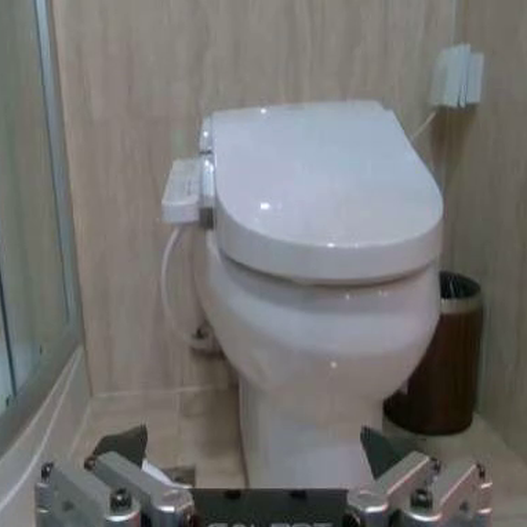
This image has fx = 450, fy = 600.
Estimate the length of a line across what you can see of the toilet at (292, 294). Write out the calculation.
Physical size ≈ 39.2 cm
Opposite edges: (199, 296), (438, 292)
Size in pixels = √((438 − 199)² + (296 − 292)²) = 239 px
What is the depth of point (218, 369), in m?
1.359
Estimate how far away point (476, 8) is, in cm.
111.2
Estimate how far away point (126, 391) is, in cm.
136.6
